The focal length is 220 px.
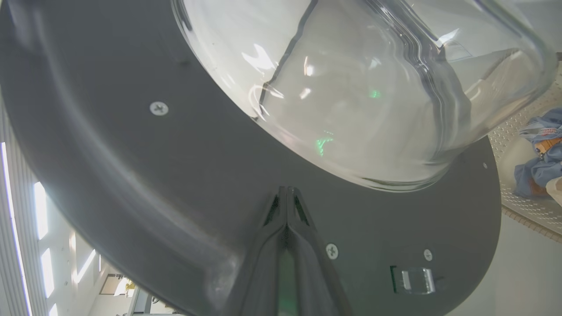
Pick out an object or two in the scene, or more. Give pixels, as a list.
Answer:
- glass bowl (351, 87)
- basket (521, 201)

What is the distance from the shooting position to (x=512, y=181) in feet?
1.29
